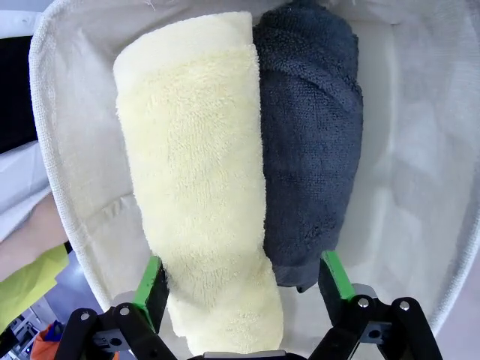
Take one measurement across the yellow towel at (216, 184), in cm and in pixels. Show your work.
Physical span ≈ 6.3 cm
Endpoints: (134, 193), (264, 180)
Span in pixels = sqrt((264 - 134)^2 + (193 - 180)^2) = 131 px
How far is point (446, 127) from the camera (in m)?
0.125
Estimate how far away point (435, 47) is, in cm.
11.8
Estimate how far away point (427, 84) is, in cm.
14.0
